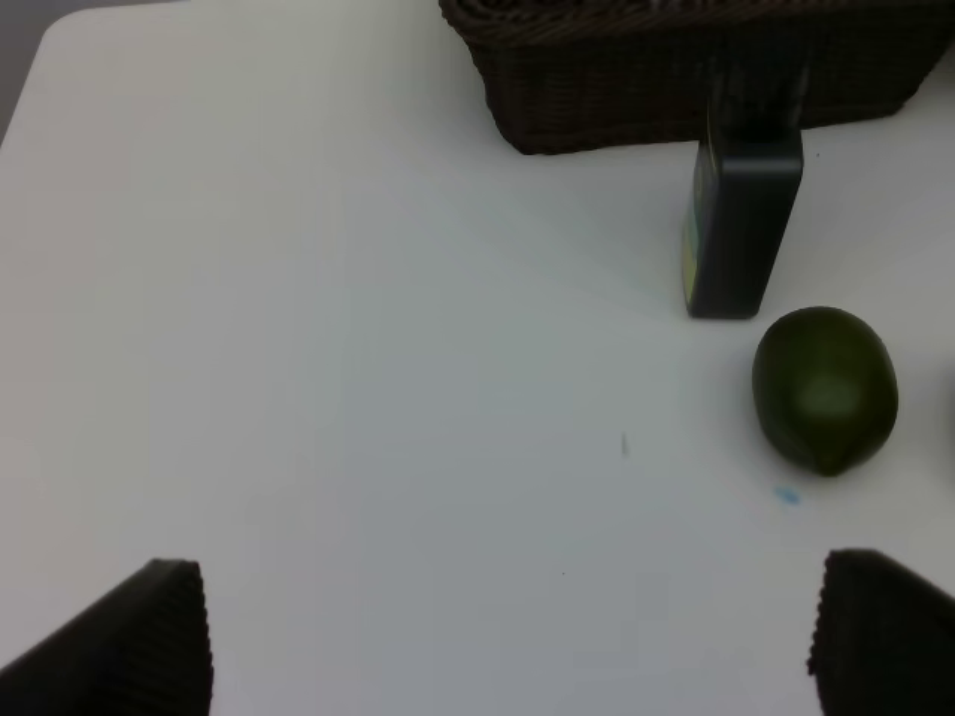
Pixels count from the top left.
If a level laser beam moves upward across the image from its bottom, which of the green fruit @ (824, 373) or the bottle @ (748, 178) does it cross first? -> The green fruit
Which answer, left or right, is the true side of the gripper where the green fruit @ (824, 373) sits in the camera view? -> Right
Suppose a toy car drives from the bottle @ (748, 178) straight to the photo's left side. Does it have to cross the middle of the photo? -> Yes
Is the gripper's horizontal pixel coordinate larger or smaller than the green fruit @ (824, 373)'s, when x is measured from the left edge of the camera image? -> Smaller
